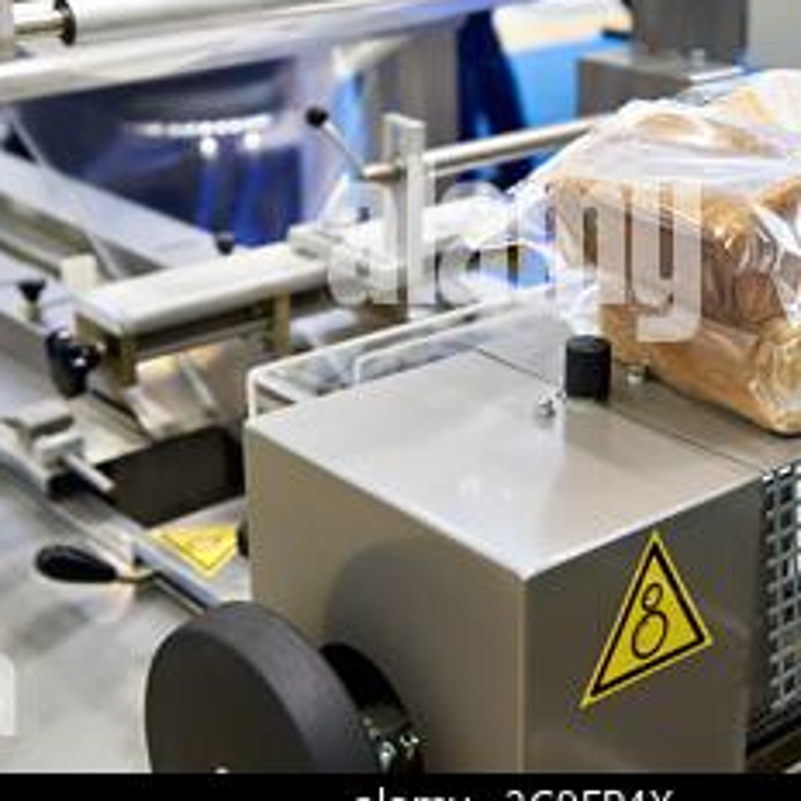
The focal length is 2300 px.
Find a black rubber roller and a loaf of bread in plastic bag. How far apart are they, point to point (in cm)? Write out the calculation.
Black rubber roller: pixel (250, 702), depth ≈ 145.3 cm
Loaf of bread in plastic bag: pixel (726, 215), depth ≈ 155.9 cm
Offset in the image plane ≈ 44.0 cm
Depth offset = 155.9 - 145.3 = 10.6 cm
Total distance = √(offset in the image plane² + depth offset²) = √(44.0² + 10.6²) = 45.3 cm
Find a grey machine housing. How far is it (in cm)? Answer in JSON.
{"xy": [744, 526], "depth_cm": 152.0}
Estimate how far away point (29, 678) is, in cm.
198.4
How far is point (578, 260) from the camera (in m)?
1.678
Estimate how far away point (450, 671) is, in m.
1.474
